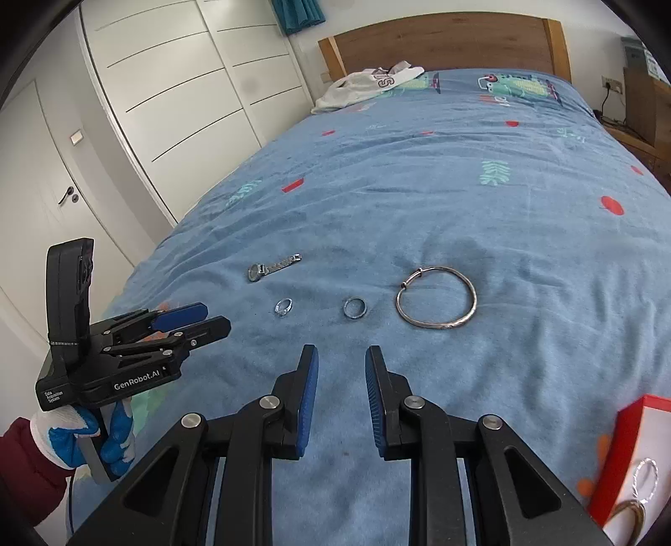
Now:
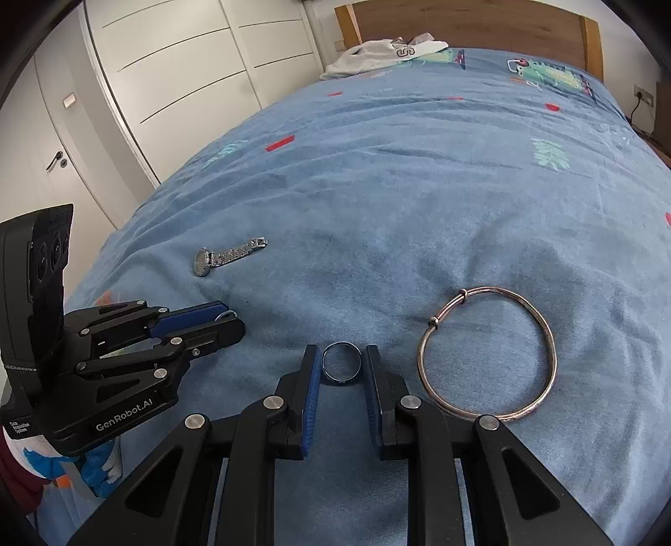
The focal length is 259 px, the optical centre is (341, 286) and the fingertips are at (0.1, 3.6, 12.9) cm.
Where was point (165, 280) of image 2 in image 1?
[222, 288]
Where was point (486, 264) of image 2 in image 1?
[432, 254]
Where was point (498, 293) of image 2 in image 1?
[439, 269]
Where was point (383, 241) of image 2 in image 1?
[373, 248]
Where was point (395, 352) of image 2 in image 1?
[384, 301]
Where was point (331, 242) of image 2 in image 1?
[343, 252]
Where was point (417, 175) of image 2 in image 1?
[393, 206]
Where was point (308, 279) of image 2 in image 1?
[332, 274]
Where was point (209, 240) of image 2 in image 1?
[257, 258]
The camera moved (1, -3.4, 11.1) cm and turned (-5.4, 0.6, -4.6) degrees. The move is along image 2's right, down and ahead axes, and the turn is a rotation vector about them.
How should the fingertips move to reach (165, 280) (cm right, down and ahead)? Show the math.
Match in image 1: (222, 288)
Lens distortion: too large to triangulate
Depth ≈ 20.0 cm
Right of the camera ≈ -16.3 cm
Down from the camera ≈ -0.5 cm
Offset = (right, down, depth) - fingertips = (-16.3, -0.5, 20.0) - (0.1, 3.6, 12.9) = (-16.4, -4.1, 7.1) cm
Between the fingers? no
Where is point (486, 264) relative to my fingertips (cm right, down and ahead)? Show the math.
Match in image 1: (432, 254)
Lens distortion: too large to triangulate
Depth ≈ 12.5 cm
Right of the camera ≈ 7.9 cm
Down from the camera ≈ -1.2 cm
Offset = (right, down, depth) - fingertips = (7.9, -1.2, 12.5) - (0.1, 3.6, 12.9) = (7.8, -4.8, -0.4) cm
Between the fingers? no
